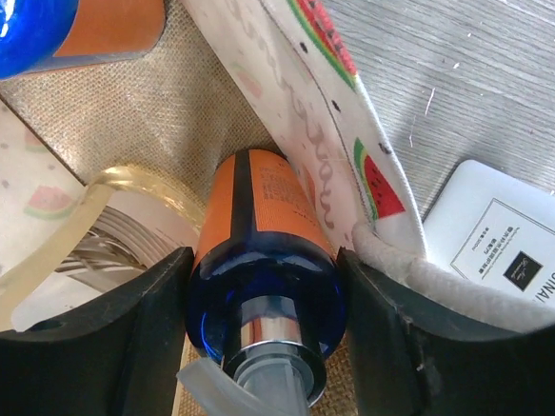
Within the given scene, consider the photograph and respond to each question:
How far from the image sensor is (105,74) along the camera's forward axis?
0.208m

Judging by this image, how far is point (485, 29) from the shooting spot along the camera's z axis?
222 mm

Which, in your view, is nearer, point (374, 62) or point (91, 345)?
point (91, 345)

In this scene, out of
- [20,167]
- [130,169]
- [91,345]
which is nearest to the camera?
[91,345]

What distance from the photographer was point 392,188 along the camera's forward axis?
0.099m

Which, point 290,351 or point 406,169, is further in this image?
point 406,169

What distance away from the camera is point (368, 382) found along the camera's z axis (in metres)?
0.105

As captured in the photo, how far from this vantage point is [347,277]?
0.429 feet

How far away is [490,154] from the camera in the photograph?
0.254 m

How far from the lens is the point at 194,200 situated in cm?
23.9

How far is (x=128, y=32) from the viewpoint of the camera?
139 mm

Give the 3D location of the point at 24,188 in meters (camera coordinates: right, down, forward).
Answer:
(-0.131, -0.010, 0.189)

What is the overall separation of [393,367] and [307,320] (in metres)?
0.032

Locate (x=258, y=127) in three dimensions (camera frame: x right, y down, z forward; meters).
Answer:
(-0.012, -0.049, 0.228)

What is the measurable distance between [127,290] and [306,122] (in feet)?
0.288

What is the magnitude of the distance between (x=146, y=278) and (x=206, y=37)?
0.146 m

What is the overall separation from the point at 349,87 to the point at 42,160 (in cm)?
19.2
